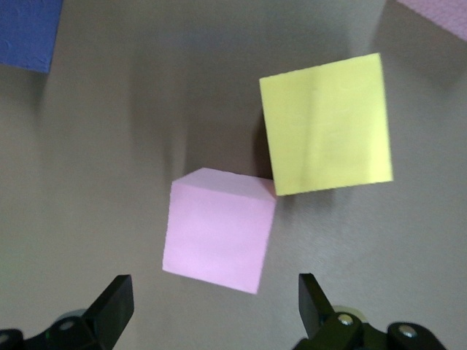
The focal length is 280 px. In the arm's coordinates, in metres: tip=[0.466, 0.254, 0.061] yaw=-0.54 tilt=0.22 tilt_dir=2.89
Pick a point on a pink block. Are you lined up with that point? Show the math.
Pink block: pixel (217, 230)
Spot straight below the gripper: (218, 275)
Gap right in the picture ≈ -0.001 m
Gap up in the picture ≈ 0.029 m
Picture right, in the arm's axes = (cos(yaw), sin(yaw)) = (cos(-0.54), sin(-0.54)) = (0.858, -0.514)
Picture up, in the arm's axes = (-sin(yaw), cos(yaw)) = (0.514, 0.858)
Move = gap right × picture right + gap up × picture up = -0.001 × (0.858, -0.514) + 0.029 × (0.514, 0.858) = (0.014, 0.025) m
New position = tip + move = (0.466, 0.254) + (0.014, 0.025) = (0.480, 0.279) m
Length of the move = √(0.014² + 0.025²) = 0.029 m
Lined up (within 0.02 m)? 0.029 ≥ 0.02, so no
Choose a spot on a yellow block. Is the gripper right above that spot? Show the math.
Yellow block: pixel (326, 125)
Spot straight below the gripper: (218, 275)
Gap right in the picture ≈ 0.057 m
Gap up in the picture ≈ 0.087 m
Picture right, in the arm's axes = (cos(yaw), sin(yaw)) = (cos(-0.54), sin(-0.54)) = (0.858, -0.514)
Picture up, in the arm's axes = (-sin(yaw), cos(yaw)) = (0.514, 0.858)
Move = gap right × picture right + gap up × picture up = 0.057 × (0.858, -0.514) + 0.087 × (0.514, 0.858) = (0.094, 0.045) m
New position = tip + move = (0.466, 0.254) + (0.094, 0.045) = (0.560, 0.299) m
Length of the move = √(0.094² + 0.045²) = 0.104 m
Lined up (within 0.02 m)? 0.104 ≥ 0.02, so no
